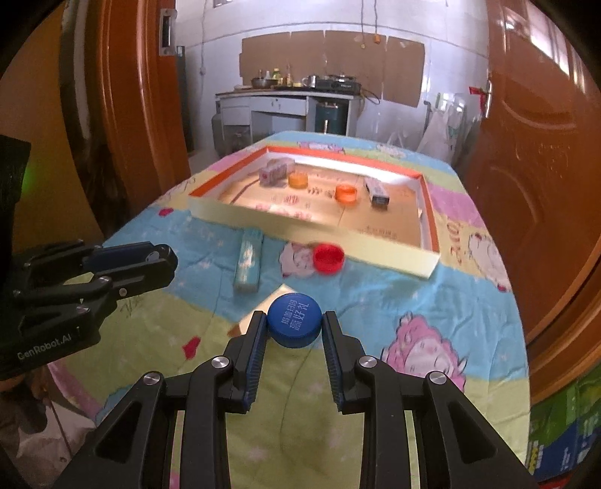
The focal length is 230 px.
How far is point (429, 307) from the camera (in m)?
0.184
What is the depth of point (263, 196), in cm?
31.3
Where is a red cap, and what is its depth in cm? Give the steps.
Position in the image: (328, 257)
Edge pixels: (313, 258), (344, 258)
Size in the image = 344 - 313 = 31 px
True size ≈ 2.9 cm
Distance = focal length * true size / size in the image = 230 * 2.9 / 31 = 21.5 cm
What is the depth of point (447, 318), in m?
0.173
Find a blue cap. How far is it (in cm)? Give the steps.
Position in the image: (293, 316)
Edge pixels: (291, 347), (296, 293)
Size in the image = sqrt((296 - 291)^2 + (347 - 293)^2) = 54 px
True size ≈ 3.0 cm
Distance = focal length * true size / size in the image = 230 * 3.0 / 54 = 12.8 cm
